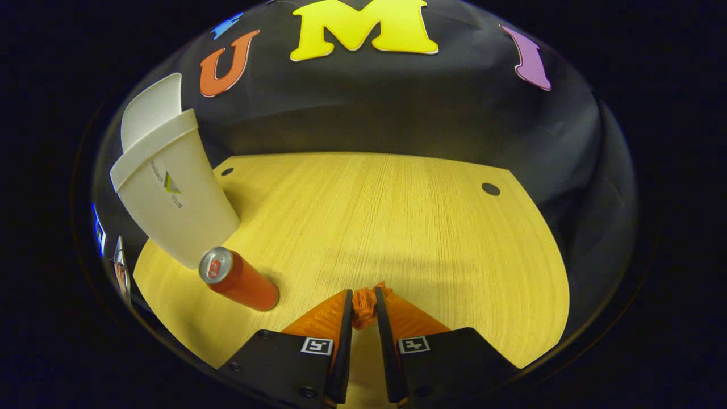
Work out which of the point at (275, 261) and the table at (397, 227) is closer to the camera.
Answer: That's the point at (275, 261).
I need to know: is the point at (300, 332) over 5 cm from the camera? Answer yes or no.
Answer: Yes
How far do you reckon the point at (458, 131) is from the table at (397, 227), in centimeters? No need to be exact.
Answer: Around 33 cm, point to point.
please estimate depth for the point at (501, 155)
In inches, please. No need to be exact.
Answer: Close to 16 in.
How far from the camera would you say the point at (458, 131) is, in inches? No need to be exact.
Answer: Around 15 in.
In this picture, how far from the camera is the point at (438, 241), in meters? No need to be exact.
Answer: 0.28 m or so.
